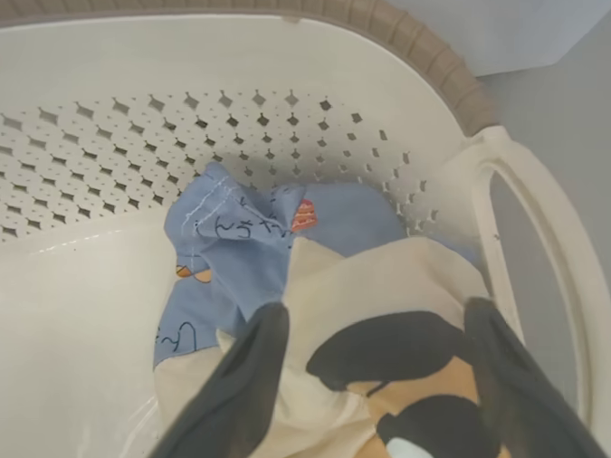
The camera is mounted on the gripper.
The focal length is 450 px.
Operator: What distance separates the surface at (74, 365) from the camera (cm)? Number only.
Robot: 25.9
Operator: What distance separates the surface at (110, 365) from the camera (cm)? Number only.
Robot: 25.7
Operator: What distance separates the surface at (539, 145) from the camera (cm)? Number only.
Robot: 25.4
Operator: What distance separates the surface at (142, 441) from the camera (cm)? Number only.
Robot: 25.1
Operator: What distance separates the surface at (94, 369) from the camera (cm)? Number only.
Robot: 25.7
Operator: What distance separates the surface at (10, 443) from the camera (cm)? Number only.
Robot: 25.4
